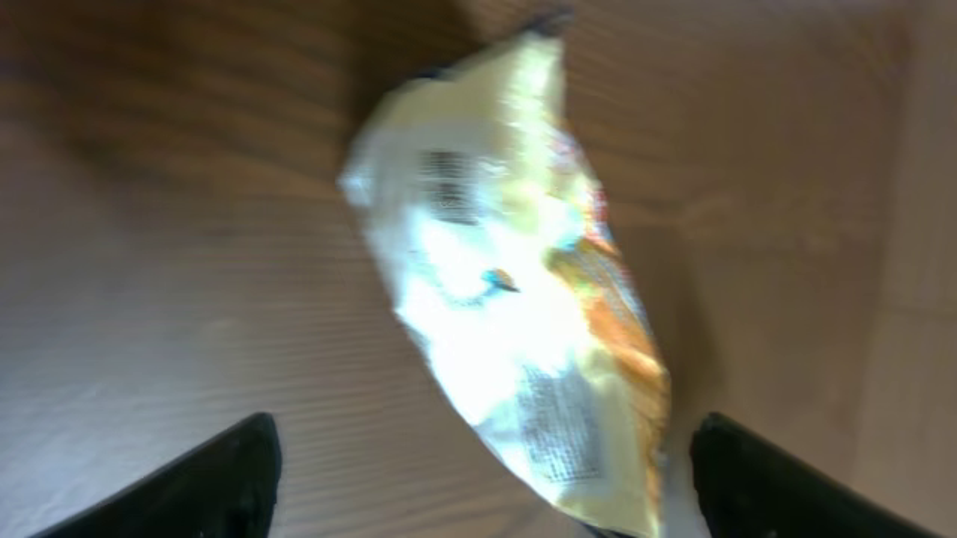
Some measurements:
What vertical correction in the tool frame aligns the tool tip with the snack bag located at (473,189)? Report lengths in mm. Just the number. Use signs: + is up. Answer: 24
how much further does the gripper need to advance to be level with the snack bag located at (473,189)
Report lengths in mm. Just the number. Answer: 91
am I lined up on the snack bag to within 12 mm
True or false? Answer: false
